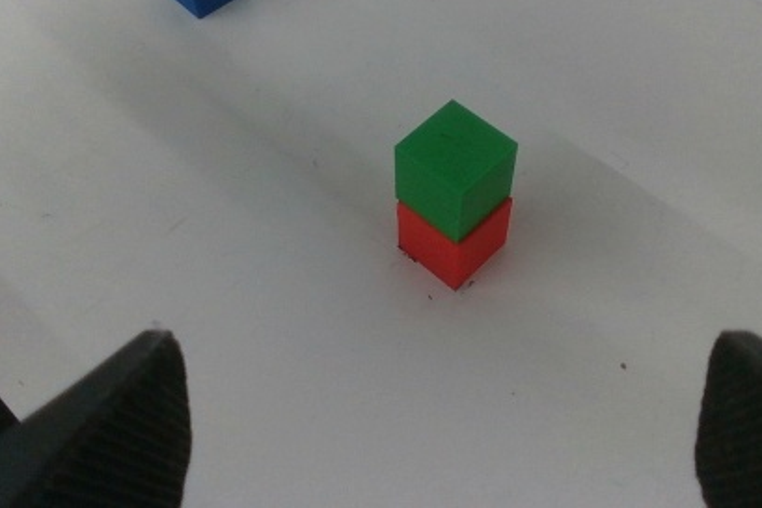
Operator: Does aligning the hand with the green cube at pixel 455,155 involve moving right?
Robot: Yes.
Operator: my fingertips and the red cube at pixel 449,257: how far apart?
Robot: The Euclidean distance from the gripper fingertips to the red cube at pixel 449,257 is 38.8 cm.
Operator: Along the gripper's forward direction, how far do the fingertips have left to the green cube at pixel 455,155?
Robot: The forward offset of the green cube at pixel 455,155 from the gripper's fingertips along the tool axis is 33.4 cm.
